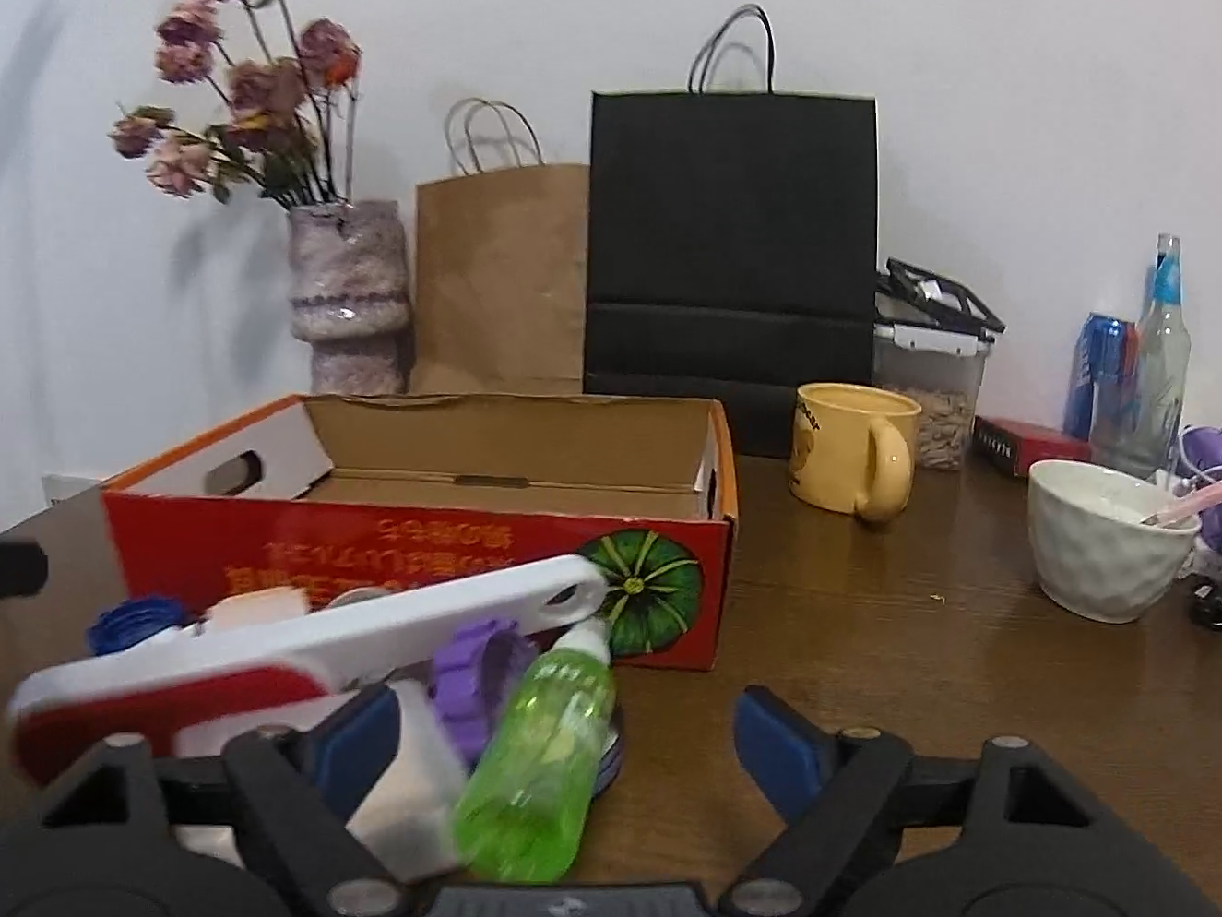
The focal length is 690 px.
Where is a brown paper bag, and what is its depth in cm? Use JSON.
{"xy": [504, 275], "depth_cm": 64.5}
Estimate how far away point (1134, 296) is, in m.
0.506
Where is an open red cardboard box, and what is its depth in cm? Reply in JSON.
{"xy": [421, 553], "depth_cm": 29.0}
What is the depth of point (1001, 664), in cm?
28.2
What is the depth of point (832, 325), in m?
0.529
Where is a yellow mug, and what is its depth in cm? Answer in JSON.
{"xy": [854, 446], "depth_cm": 43.7}
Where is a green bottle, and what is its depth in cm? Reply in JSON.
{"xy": [540, 765], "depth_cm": 17.2}
